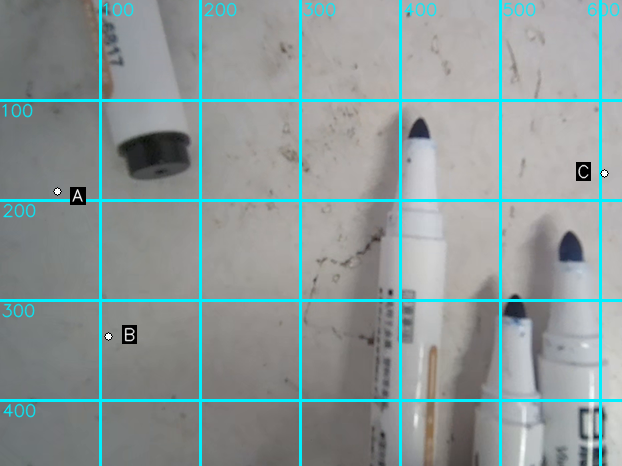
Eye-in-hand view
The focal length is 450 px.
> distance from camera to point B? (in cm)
From where the picture was taken, point B is about 10.2 cm away.
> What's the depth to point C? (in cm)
The camera sees point C at a depth of 9.7 cm.
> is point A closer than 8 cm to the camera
nope
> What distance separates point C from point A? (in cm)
The vector from point C to point A has a length of 12.2 cm.
